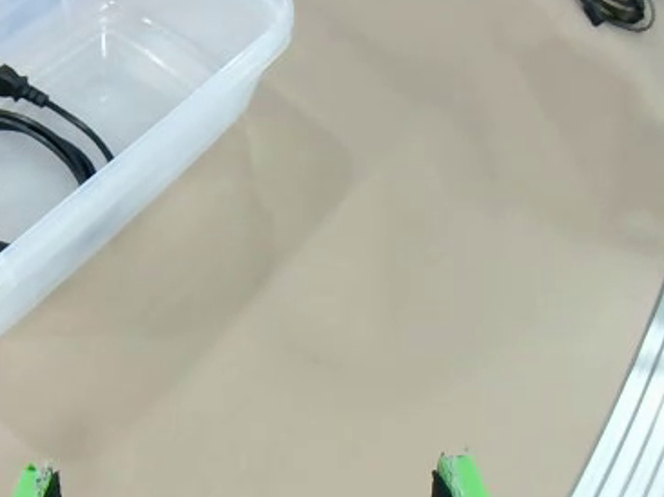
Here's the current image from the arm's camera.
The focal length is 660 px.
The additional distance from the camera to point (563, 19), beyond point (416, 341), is 25 cm.
